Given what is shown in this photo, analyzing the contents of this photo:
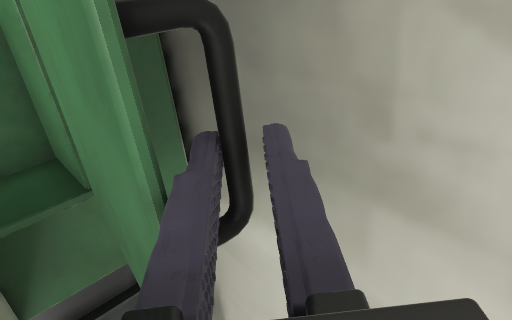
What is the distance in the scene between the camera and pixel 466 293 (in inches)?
15.65

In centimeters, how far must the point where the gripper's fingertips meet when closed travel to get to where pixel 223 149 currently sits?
1.3

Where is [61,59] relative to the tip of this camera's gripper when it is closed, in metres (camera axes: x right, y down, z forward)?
(-0.096, -0.045, 0.021)

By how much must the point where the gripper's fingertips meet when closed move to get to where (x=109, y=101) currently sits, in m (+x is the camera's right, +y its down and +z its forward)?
(-0.038, -0.010, -0.060)

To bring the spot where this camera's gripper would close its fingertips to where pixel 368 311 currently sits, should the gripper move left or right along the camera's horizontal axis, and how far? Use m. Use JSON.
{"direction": "right", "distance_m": 0.025}

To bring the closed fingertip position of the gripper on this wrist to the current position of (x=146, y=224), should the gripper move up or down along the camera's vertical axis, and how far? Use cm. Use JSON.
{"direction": "down", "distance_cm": 3.1}

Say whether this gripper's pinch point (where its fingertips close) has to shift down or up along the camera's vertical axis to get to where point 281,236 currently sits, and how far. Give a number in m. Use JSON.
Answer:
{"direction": "down", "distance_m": 0.028}

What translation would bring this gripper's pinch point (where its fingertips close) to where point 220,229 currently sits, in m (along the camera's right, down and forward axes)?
(-0.010, 0.040, 0.001)

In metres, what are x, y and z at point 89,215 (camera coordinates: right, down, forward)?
(-0.276, 0.092, 0.597)

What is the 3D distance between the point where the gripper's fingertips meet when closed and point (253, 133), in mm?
420

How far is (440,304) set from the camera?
2.37 inches

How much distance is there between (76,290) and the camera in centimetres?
62.2

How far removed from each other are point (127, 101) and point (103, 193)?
0.20 meters

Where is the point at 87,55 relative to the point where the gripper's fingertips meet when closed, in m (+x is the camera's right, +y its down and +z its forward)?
(-0.047, -0.025, -0.055)

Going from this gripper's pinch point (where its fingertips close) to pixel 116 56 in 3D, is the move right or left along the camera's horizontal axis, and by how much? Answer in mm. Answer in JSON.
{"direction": "left", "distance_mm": 32}

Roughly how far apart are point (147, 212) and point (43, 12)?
0.13 meters

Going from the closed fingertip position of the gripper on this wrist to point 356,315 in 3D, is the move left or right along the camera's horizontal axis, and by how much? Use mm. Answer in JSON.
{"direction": "right", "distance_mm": 23}

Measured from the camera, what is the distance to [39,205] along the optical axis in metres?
0.42

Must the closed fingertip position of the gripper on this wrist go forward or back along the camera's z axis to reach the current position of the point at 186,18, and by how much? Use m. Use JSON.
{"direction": "back", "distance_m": 0.043}

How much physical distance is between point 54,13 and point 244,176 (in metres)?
0.10
